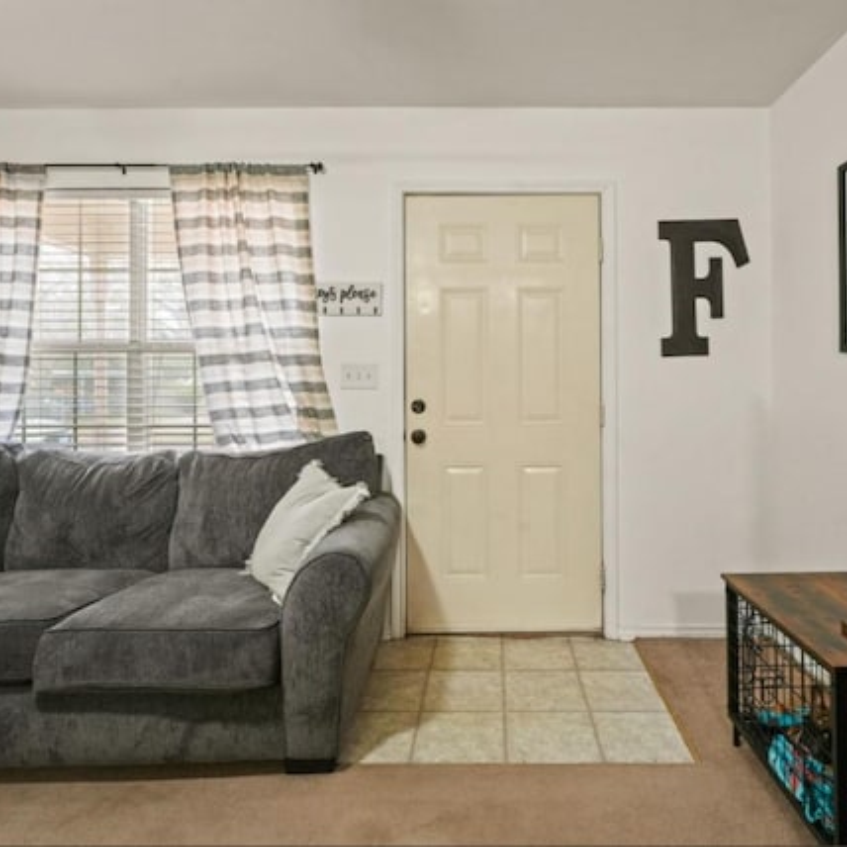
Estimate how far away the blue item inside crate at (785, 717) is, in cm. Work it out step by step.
Endpoints: (755, 717), (808, 715)
Physical span ≈ 14.8 cm
Apparent span = sqrt((808 - 755)^2 + (717 - 715)^2) = 53 px
Focal length ≈ 650 px
Depth = focal length * physical span / apparent span = 650 * 14.8 / 53 = 181.5 cm
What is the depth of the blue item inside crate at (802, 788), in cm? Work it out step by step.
Endpoints: (771, 739), (834, 829)
Physical span ≈ 27.3 cm
Apparent span = sqrt((834 - 771)^2 + (829 - 739)^2) = 110 px
Depth = focal length * physical span / apparent span = 650 * 27.3 / 110 = 161.3 cm
